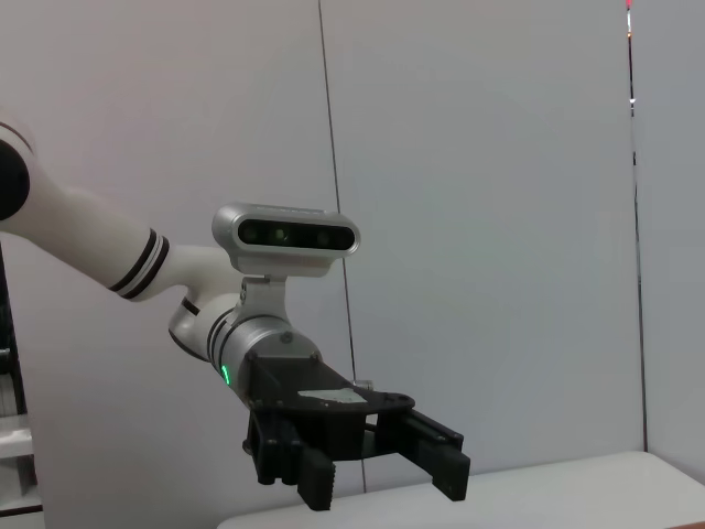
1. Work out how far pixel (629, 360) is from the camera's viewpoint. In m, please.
1.031 m
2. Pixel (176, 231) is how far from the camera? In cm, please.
89.9 cm
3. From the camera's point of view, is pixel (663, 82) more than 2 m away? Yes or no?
No
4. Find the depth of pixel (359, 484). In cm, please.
97.3 cm
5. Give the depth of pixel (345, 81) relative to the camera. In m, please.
0.903 m
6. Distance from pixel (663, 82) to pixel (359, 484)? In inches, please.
27.2 in
